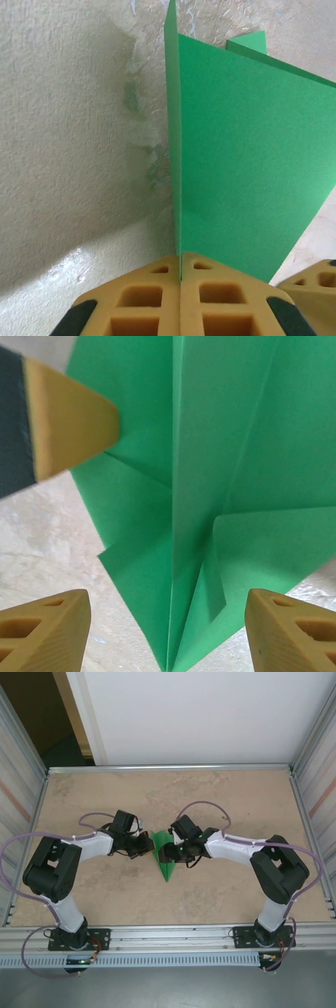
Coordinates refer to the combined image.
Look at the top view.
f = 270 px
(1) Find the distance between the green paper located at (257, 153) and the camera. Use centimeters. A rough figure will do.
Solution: 10 cm
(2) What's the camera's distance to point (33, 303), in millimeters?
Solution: 93 mm
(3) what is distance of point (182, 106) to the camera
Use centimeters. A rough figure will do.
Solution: 9 cm
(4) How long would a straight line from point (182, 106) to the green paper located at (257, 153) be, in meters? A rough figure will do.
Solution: 0.03 m
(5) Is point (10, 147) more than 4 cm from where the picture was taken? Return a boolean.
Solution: true
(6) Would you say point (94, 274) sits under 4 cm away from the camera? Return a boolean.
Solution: false
